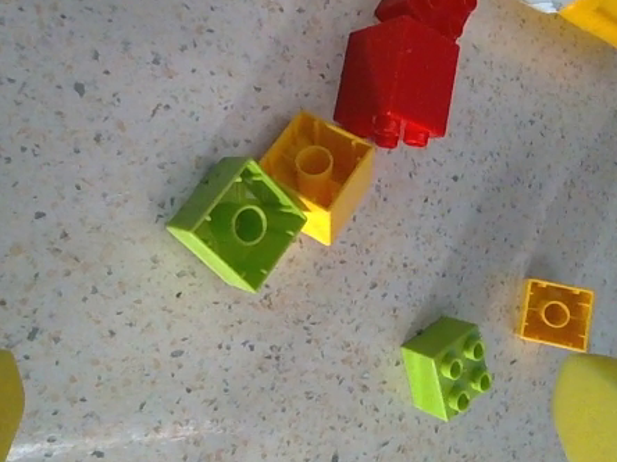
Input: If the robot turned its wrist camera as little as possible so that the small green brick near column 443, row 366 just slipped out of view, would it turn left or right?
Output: Left
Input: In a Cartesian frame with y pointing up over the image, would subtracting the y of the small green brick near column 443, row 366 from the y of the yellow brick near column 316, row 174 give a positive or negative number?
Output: Positive
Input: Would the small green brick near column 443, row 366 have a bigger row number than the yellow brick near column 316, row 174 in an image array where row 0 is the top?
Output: Yes
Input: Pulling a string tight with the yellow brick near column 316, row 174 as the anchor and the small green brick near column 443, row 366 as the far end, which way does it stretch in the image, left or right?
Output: Right
